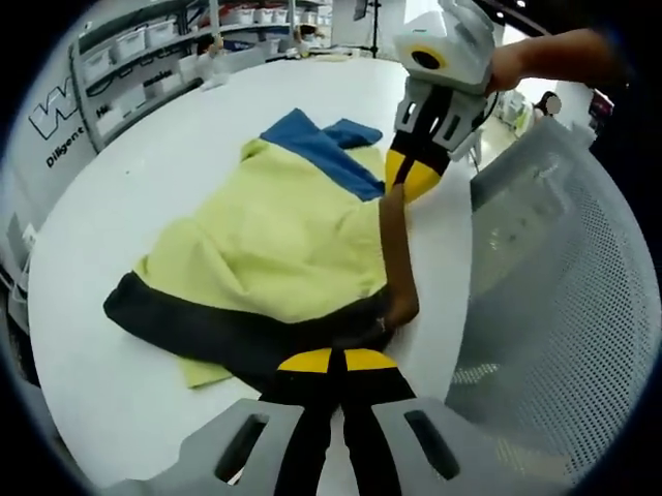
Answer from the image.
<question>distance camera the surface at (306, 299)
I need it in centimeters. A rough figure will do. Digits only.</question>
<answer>14</answer>
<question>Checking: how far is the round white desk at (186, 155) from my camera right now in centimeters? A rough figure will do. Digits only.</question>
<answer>29</answer>
